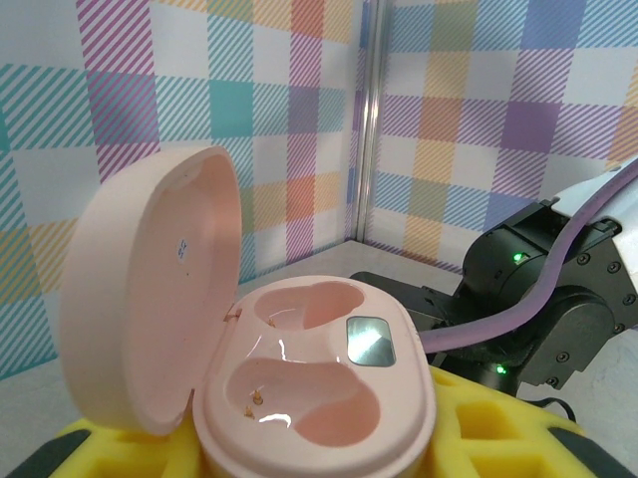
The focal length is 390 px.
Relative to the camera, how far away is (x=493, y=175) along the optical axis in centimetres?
78.6

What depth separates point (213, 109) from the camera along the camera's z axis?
0.605m

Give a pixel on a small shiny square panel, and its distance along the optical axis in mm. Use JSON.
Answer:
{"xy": [370, 341], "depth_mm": 71}

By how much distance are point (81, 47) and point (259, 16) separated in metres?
0.288

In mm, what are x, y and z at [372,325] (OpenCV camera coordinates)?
(11, 16, 76)

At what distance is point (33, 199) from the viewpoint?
449 mm

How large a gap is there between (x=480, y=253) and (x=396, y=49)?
0.745 metres

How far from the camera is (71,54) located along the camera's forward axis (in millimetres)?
444

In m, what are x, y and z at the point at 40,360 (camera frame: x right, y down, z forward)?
(-0.349, 0.154, 0.494)

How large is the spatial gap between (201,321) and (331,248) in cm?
82.0

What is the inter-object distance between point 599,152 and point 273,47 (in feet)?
1.928

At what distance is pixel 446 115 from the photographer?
81.8 cm

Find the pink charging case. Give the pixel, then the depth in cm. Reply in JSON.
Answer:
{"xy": [319, 393], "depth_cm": 6.4}

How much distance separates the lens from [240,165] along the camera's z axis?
2.217ft

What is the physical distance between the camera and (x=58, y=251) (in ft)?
1.584

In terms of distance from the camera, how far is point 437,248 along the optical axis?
900 millimetres

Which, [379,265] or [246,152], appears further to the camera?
[379,265]

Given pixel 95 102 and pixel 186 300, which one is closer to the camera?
pixel 186 300
